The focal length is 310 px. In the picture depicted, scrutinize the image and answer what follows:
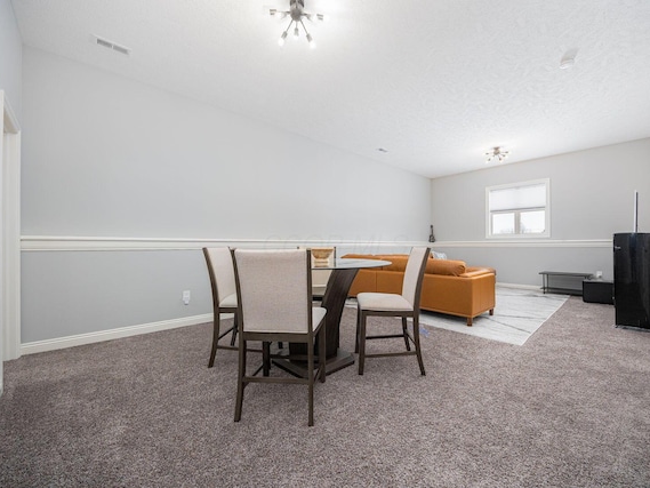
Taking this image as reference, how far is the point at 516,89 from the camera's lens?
3.41 metres

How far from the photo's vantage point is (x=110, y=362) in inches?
97.0

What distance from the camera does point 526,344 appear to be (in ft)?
9.05

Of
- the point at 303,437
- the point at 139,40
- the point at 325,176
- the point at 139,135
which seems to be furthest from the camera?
the point at 325,176

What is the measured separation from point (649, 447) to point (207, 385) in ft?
7.68

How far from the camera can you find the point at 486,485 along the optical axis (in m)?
1.15

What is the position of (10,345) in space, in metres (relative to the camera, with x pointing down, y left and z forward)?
(0.82, 2.53, 2.55)

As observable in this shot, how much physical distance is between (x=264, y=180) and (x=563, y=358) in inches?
154

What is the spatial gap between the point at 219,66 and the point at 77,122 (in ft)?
4.75

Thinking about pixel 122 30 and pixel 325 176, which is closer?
pixel 122 30

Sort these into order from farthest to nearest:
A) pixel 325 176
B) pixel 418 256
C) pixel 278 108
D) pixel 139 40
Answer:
pixel 325 176
pixel 278 108
pixel 139 40
pixel 418 256

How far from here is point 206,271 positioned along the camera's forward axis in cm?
374

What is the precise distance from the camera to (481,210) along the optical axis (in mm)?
6967

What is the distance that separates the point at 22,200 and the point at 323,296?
2.75 m

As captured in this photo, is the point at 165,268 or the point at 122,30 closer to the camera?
the point at 122,30

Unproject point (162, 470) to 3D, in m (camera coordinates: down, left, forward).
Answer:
(0.92, 0.66, 1.27)

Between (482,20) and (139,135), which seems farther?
(139,135)

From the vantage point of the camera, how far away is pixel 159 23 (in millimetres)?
2503

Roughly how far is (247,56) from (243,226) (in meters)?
2.04

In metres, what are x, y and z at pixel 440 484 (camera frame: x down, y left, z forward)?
(0.92, -0.44, 1.16)

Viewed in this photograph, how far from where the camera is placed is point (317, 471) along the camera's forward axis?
4.07ft

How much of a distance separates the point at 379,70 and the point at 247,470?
11.1 ft

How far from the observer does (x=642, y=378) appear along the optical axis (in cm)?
203
